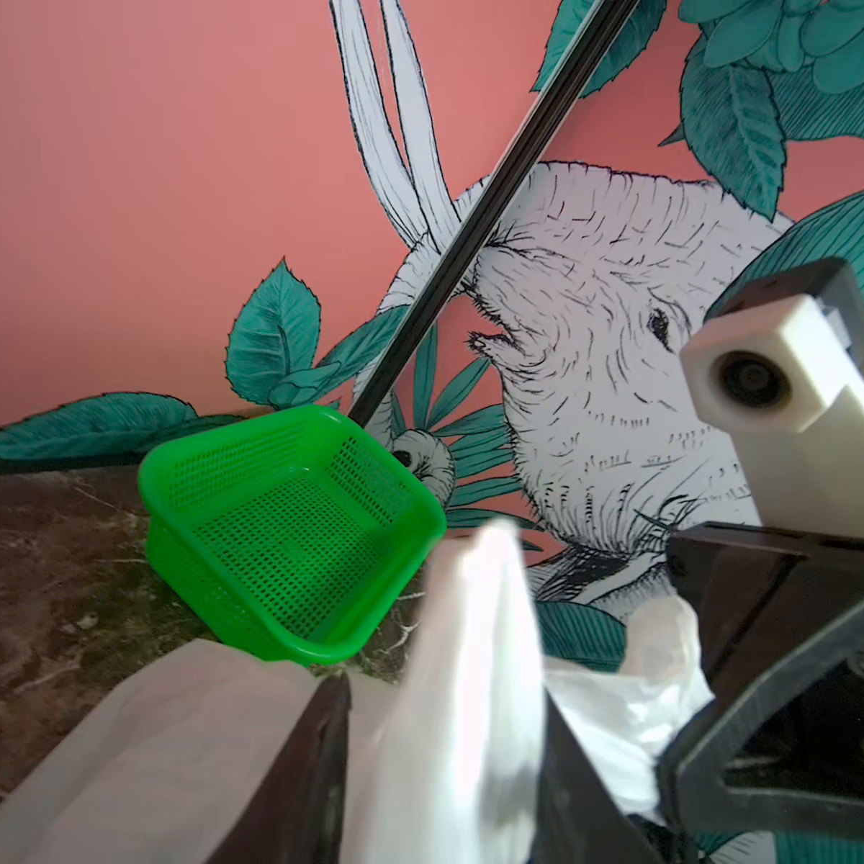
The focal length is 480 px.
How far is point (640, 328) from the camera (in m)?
0.680
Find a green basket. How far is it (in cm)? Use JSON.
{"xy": [297, 526], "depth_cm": 65.3}
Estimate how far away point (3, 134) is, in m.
0.356
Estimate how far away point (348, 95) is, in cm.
52.8
